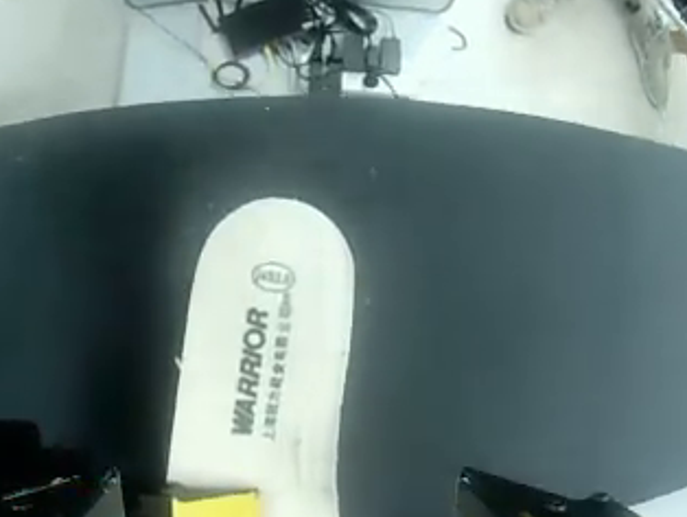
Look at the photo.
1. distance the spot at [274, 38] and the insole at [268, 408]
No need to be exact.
99 centimetres
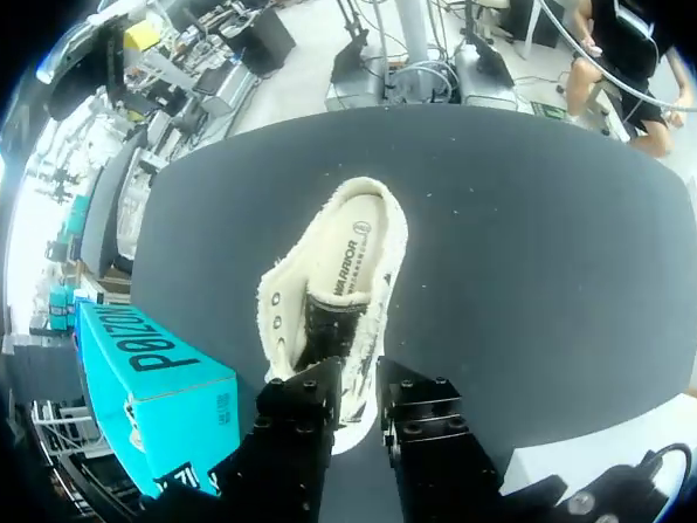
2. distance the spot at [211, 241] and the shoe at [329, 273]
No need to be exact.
22 centimetres
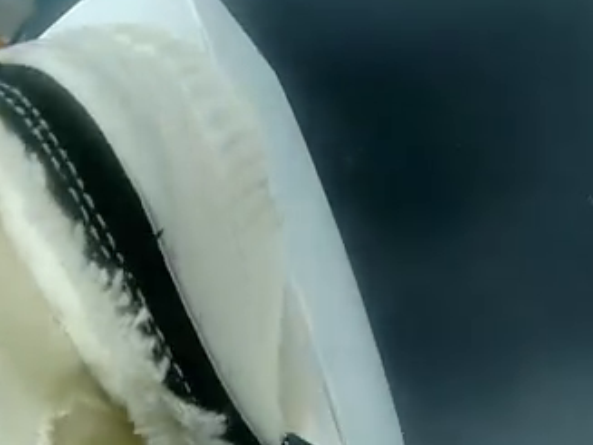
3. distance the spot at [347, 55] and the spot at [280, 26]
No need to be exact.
6 centimetres
